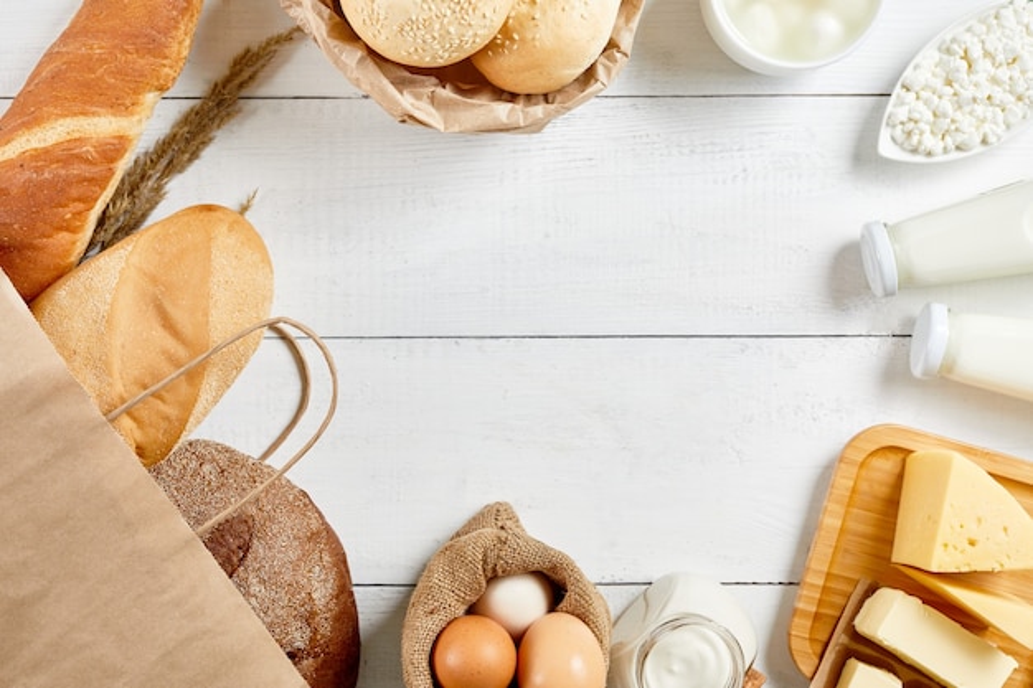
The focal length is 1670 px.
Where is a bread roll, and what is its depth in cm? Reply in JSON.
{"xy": [162, 320], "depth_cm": 98.9}
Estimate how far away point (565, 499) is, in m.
1.086
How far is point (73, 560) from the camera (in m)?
0.893
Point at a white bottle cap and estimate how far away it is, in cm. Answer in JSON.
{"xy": [878, 259], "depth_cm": 104.4}
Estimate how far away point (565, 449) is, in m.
1.085
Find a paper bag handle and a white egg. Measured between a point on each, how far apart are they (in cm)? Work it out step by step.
Paper bag handle: at (291, 424), depth ≈ 103.6 cm
White egg: at (515, 601), depth ≈ 99.4 cm
Gap in the image plane ≈ 17.3 cm
Depth gap = 103.6 − 99.4 = 4.2 cm
Total distance = √(gap in the image plane² + depth gap²) = √(17.3² + 4.2²) = 17.8 cm
